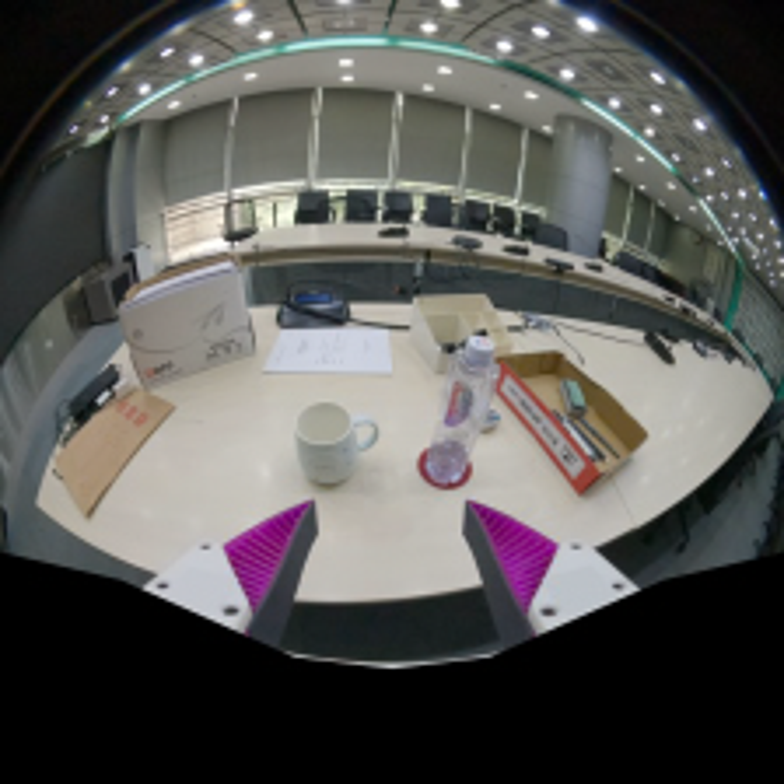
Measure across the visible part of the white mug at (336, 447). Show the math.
Actual span ≈ 10.7 cm
Endpoints: (336, 407), (336, 481)
Apparent span = 481 − 407 = 74 px
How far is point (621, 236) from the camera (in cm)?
553.0
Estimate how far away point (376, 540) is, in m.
0.38
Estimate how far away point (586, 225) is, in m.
3.25
